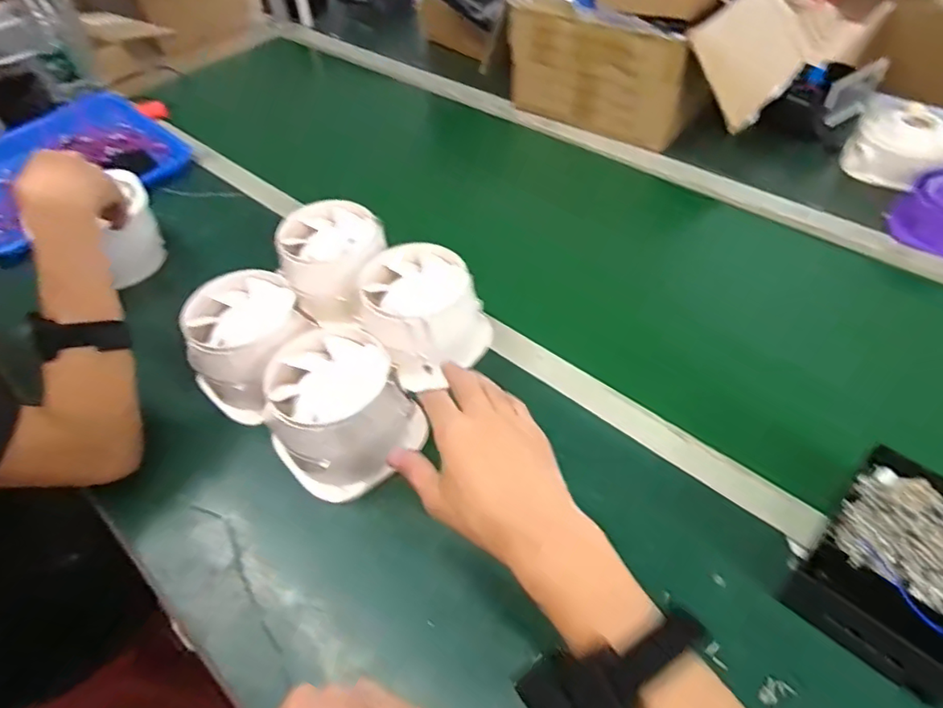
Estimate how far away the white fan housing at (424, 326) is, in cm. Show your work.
Edge pixels: (390, 247), (467, 367)
True size ~ 16.0 cm
Apparent size = sqrt((467 - 390)**2 + (367 - 247)**2) = 143 px
Focal length ~ 570 px
Depth = focal length * true size / apparent size = 570 * 16.0 / 143 = 63.8 cm
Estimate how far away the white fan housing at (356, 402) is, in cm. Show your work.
Edge pixels: (292, 340), (380, 484)
True size ~ 16.4 cm
Apparent size = sqrt((380 - 292)**2 + (484 - 340)**2) = 169 px
Depth = focal length * true size / apparent size = 570 * 16.4 / 169 = 55.3 cm
